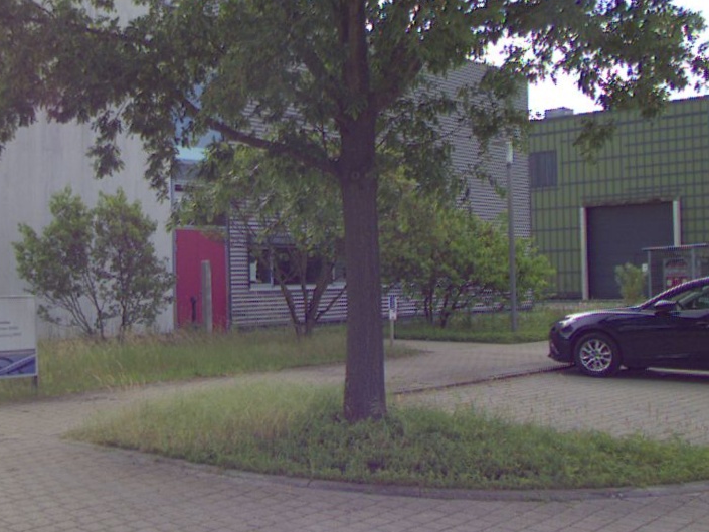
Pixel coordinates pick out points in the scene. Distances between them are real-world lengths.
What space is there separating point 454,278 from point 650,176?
37068mm

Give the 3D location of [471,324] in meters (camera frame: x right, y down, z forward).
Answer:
(2.68, 1.37, 25.56)

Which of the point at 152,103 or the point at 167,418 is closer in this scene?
the point at 167,418

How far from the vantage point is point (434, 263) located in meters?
23.4

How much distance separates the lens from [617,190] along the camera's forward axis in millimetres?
58566

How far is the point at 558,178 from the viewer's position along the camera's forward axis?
60.3 metres

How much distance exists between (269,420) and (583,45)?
4.43 m

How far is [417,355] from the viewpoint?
1748 cm

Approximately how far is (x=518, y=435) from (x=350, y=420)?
134 centimetres

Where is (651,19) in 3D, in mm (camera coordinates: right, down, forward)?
(2540, -2105, 9671)

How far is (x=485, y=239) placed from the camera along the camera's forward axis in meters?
25.4

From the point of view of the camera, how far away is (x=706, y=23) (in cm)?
1098

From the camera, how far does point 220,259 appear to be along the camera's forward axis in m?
25.1

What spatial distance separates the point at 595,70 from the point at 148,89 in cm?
349

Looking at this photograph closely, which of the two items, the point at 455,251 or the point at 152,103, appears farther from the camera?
the point at 455,251

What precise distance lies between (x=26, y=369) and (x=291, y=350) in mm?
5408

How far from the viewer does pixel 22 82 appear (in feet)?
27.4

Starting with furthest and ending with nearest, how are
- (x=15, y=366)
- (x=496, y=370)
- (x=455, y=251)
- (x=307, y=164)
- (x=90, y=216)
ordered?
(x=455, y=251) > (x=90, y=216) > (x=496, y=370) > (x=15, y=366) > (x=307, y=164)

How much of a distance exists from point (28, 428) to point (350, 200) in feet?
11.9

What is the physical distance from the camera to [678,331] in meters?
14.8

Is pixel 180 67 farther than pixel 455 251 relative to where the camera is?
No

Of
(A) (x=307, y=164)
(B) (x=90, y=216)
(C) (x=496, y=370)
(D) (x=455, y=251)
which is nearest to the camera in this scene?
(A) (x=307, y=164)

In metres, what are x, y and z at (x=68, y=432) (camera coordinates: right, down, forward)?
(-2.58, 1.47, 8.80)
